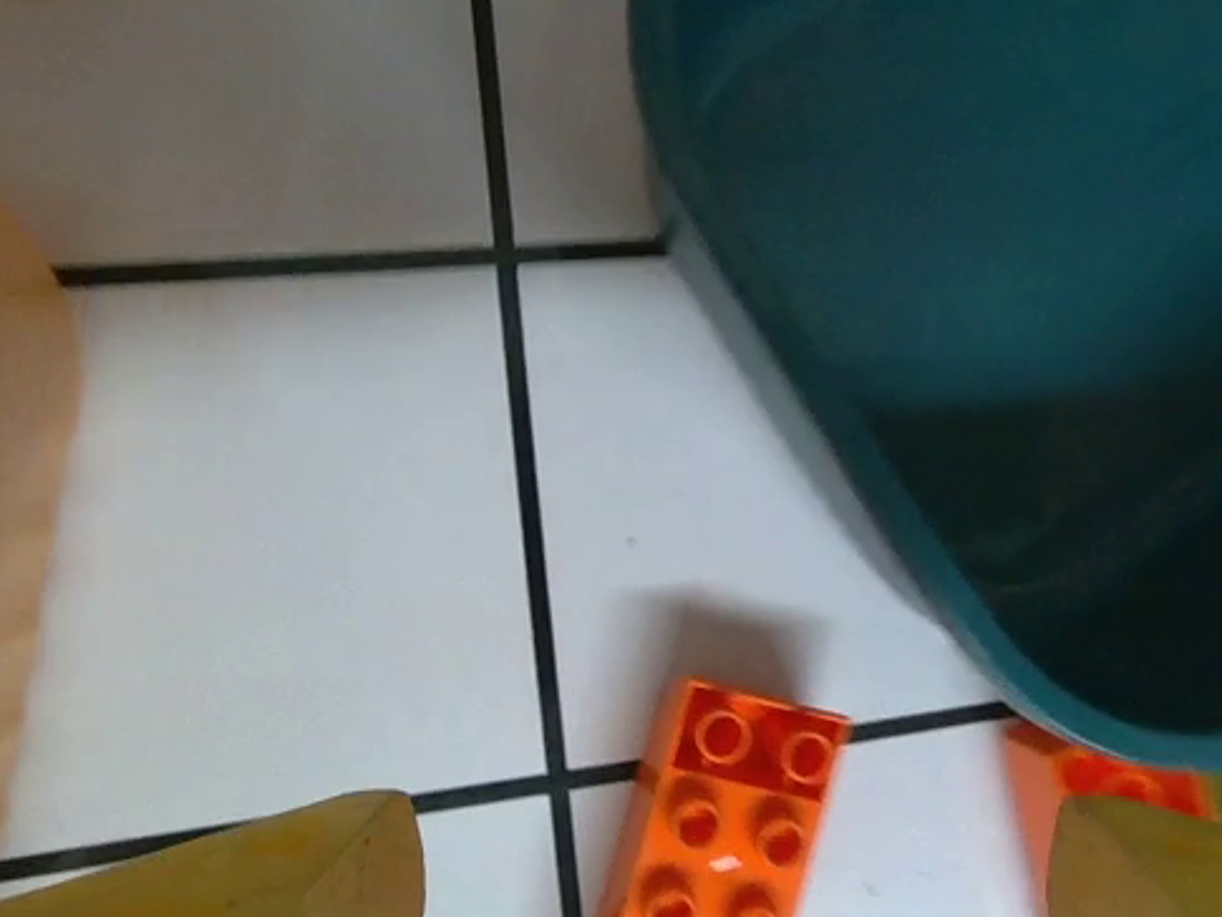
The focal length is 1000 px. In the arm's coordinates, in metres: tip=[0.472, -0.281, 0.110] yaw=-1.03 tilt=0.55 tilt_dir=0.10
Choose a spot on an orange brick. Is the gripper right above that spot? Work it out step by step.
Orange brick: at (714, 903)
Where the gripper would land: (598, 676)
Offset right in the image ≈ 0.018 m
Offset up in the image ≈ -0.038 m
Image right, in the arm's axes = (cos(yaw), sin(yaw)) = (cos(-1.03), sin(-1.03)) = (0.515, -0.857)
Image up, in the arm's axes = (-sin(yaw), cos(yaw)) = (0.857, 0.515)
Move = offset right × image right + offset up × image up = 0.018 × (0.515, -0.857) + (-0.038) × (0.857, 0.515) = (-0.023, -0.035) m
Target = tip + move = (0.472, -0.281) + (-0.023, -0.035) = (0.449, -0.316) m
Distance to move = √((-0.023)² + (-0.035)²) = 0.042 m
Lined up (within 0.02 m)? 0.042 ≥ 0.02, so no
